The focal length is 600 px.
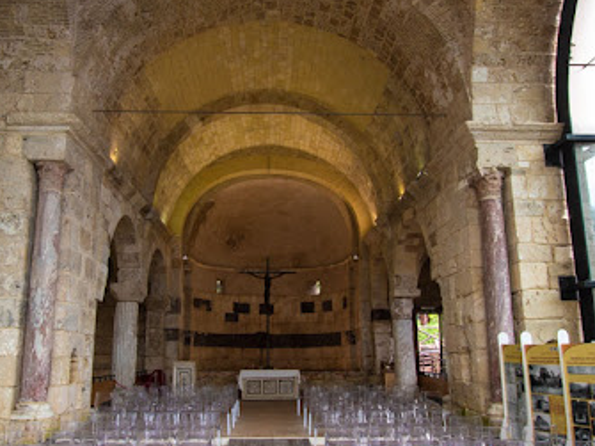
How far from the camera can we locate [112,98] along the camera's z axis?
12617mm

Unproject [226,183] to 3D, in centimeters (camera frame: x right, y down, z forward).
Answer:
(-290, -158, 2427)

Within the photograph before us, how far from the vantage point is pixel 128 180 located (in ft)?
48.8

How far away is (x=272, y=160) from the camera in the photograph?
24063mm

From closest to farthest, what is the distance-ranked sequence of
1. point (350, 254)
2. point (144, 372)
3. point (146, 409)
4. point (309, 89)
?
point (146, 409), point (309, 89), point (144, 372), point (350, 254)

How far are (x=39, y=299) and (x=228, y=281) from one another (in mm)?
17382

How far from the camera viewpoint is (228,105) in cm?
1818

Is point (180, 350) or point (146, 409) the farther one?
point (180, 350)

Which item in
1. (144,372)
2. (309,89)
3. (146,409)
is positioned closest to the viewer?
(146,409)

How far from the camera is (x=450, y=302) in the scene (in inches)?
499

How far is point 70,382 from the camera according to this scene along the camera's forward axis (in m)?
10.7

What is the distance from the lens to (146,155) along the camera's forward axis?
53.7 feet

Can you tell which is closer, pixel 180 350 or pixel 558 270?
pixel 558 270

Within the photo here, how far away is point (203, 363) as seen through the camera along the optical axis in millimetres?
25296

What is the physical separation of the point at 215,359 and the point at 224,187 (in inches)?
292

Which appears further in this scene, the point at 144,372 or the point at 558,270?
the point at 144,372

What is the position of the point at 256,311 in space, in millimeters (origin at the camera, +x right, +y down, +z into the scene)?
(-1868, 3988, 27163)

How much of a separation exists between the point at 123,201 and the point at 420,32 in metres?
8.07

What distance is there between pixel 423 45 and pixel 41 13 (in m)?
7.34

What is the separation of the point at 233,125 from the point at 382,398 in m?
10.9

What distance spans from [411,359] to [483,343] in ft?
24.8

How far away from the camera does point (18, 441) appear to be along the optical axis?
9.39 m

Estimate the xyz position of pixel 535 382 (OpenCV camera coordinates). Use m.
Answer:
(3.36, 2.26, 8.75)
